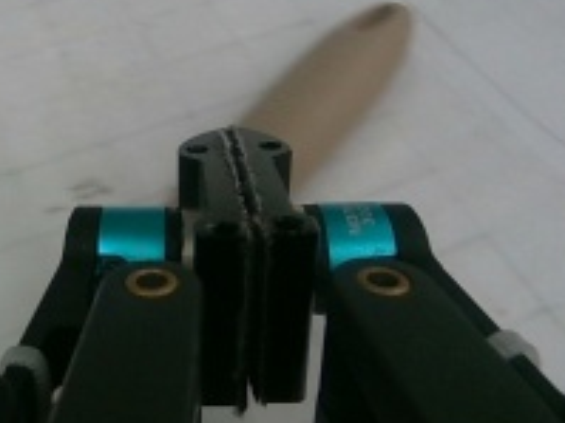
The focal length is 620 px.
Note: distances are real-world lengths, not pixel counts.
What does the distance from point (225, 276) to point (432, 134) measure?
0.106 m

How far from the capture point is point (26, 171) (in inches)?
5.53

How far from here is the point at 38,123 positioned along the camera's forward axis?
149 mm

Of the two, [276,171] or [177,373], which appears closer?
[177,373]

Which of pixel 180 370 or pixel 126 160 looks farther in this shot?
pixel 126 160

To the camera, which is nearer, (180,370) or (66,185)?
(180,370)

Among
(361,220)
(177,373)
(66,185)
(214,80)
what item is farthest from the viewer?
(214,80)

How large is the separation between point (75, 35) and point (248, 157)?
0.107 meters

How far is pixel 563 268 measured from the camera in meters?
0.150

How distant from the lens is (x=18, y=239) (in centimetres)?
13.1

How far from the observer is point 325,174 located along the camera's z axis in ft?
0.493

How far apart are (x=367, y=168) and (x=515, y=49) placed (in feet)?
0.215

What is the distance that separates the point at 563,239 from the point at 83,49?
0.129 meters

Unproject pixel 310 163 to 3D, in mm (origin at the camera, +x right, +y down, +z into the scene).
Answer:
(6, -11, 136)

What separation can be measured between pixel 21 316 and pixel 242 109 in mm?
76

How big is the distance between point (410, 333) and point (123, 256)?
0.034 m

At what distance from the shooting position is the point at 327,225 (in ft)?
0.257

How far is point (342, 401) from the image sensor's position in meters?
0.070

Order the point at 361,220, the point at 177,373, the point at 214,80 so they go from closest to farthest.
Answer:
the point at 177,373, the point at 361,220, the point at 214,80

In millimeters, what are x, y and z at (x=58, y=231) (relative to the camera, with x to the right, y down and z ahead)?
(-50, 5, 134)

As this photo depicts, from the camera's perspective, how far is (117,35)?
169mm

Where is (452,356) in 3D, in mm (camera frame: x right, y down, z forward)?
(14, 12, 59)

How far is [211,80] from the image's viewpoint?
6.48 inches
